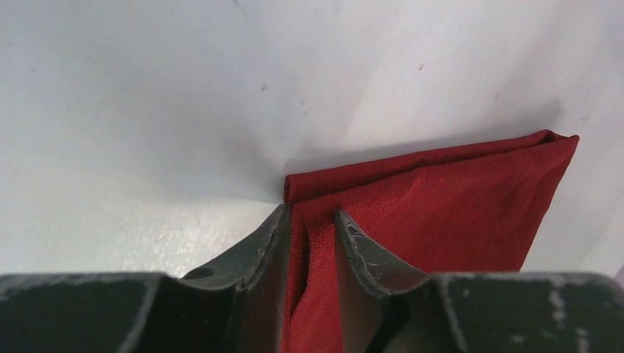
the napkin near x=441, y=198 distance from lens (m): 0.201
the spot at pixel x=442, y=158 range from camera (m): 0.195
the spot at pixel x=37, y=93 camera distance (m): 0.094
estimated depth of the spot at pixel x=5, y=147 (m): 0.096
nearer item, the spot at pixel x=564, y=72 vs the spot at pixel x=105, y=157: spot at pixel x=105, y=157
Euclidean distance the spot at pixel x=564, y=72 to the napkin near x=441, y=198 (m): 0.139
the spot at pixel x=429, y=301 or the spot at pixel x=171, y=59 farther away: spot at pixel x=171, y=59
